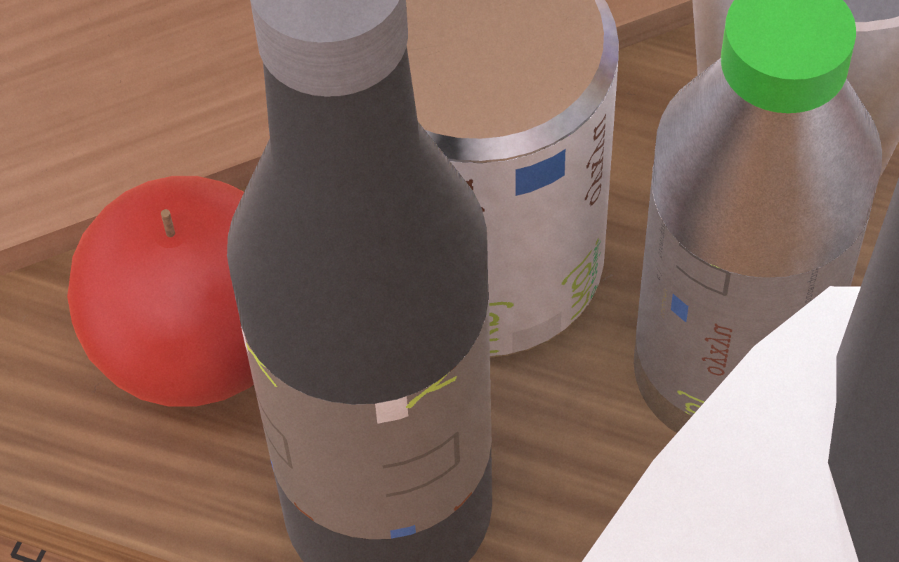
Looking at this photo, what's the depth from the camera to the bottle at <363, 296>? Close to 17.8 in.
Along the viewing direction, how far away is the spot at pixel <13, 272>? Around 25.1 in.
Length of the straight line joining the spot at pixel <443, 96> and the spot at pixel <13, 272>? I get 6.9 in.
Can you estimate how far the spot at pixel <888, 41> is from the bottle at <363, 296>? ~7.1 in
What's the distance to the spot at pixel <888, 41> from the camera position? The spot at pixel <888, 41> sits about 21.6 in away.
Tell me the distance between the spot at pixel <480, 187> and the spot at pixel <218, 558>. About 5.3 in.
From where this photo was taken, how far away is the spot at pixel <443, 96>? It's about 21.0 in away.
